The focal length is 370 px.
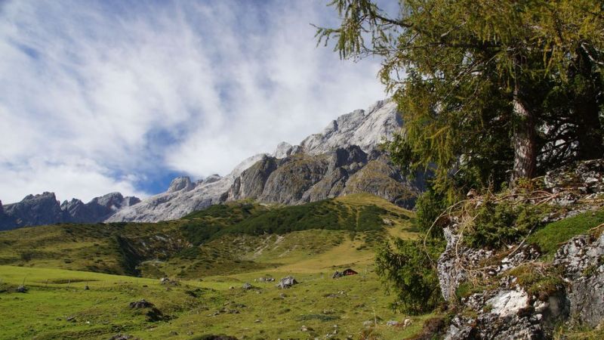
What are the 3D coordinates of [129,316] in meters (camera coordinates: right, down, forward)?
(-17.06, 14.52, 36.59)

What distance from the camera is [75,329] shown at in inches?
1258

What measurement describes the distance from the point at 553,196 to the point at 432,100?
4.22 meters

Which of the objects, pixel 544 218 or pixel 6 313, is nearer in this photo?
pixel 544 218

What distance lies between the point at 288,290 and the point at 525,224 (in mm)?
43912

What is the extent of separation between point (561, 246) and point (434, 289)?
894 cm

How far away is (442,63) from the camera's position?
1119 centimetres

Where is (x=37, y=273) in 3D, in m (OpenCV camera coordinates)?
(-46.26, 18.15, 64.69)

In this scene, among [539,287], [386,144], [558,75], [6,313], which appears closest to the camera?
[539,287]

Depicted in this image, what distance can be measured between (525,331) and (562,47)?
6845mm

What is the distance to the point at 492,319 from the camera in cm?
770

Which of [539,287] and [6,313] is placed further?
[6,313]

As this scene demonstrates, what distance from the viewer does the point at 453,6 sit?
9883 millimetres

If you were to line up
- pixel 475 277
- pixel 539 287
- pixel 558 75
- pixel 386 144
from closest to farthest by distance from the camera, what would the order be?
1. pixel 539 287
2. pixel 475 277
3. pixel 558 75
4. pixel 386 144

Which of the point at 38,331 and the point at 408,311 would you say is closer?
the point at 408,311

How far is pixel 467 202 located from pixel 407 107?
3449mm

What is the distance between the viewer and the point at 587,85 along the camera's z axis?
11.3 meters

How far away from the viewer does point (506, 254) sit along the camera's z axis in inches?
345

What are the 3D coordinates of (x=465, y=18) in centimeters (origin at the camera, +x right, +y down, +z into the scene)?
(437, -405, 989)

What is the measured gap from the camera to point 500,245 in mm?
9180

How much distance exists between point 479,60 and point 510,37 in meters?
1.45

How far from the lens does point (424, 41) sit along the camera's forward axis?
1095 centimetres

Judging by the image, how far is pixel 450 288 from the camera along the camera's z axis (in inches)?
376
